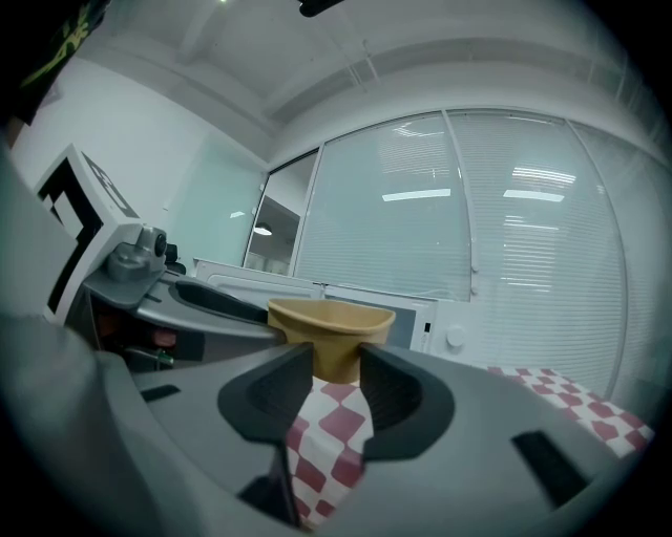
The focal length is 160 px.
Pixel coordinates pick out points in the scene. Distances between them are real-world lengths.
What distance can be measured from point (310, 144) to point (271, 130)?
41.98 inches

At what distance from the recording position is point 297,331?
0.119m

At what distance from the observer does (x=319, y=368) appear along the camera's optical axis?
0.114 metres

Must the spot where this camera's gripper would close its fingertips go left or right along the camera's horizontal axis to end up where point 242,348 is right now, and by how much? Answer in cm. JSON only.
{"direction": "left", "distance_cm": 5.0}

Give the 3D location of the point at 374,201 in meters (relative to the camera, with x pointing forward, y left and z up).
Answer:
(0.936, -0.250, 0.406)

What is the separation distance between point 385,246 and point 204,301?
835mm

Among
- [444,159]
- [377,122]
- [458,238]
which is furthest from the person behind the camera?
[377,122]

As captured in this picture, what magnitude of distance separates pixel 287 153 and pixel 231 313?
228.5 cm

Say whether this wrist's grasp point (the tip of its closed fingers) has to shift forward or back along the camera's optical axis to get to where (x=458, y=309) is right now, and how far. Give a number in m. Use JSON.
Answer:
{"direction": "forward", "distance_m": 0.174}

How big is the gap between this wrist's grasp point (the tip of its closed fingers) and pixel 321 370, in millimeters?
32

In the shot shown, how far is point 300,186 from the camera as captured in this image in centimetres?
160.9

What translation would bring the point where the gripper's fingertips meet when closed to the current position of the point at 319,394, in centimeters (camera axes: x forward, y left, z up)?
(20.0, 2.7, -24.2)

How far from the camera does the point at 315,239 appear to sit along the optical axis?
3.723ft

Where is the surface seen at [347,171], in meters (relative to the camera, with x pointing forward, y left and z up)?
(1.120, -0.098, 0.738)

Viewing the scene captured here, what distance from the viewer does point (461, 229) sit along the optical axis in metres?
0.641

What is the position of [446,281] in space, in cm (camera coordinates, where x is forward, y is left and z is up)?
(64.3, -51.9, -6.9)

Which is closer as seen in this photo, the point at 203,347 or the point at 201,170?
the point at 203,347

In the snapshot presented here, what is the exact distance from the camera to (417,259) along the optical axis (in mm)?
737

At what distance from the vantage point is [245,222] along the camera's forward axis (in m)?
1.777

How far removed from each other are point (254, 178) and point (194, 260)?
6.840ft

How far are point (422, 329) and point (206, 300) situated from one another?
0.418 m

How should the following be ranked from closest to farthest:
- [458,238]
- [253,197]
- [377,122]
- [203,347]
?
[203,347], [458,238], [377,122], [253,197]

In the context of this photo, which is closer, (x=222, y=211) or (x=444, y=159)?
(x=444, y=159)

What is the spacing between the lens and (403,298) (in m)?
0.381

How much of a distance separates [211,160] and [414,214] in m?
2.097

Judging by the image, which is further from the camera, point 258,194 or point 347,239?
point 258,194

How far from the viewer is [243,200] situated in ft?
5.659
